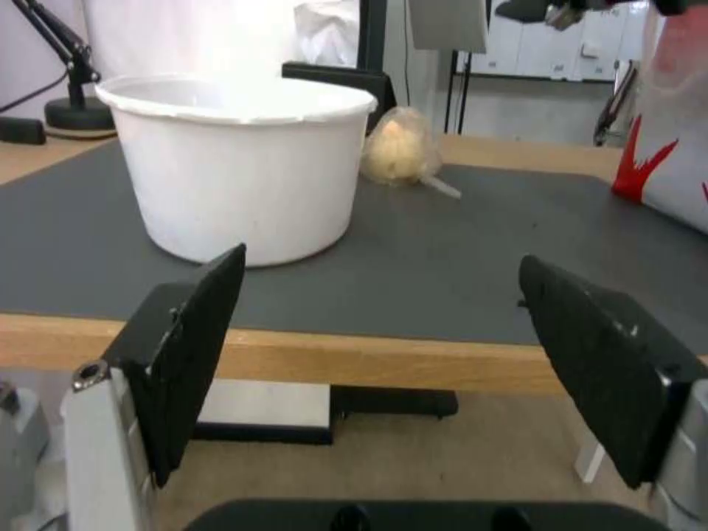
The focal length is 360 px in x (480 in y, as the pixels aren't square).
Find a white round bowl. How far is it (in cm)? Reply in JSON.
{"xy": [236, 161], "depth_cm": 25.1}
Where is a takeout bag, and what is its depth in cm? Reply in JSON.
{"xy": [672, 148], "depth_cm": 41.1}
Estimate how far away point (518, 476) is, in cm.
109.7
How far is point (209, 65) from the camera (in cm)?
80.0
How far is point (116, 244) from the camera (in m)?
0.31
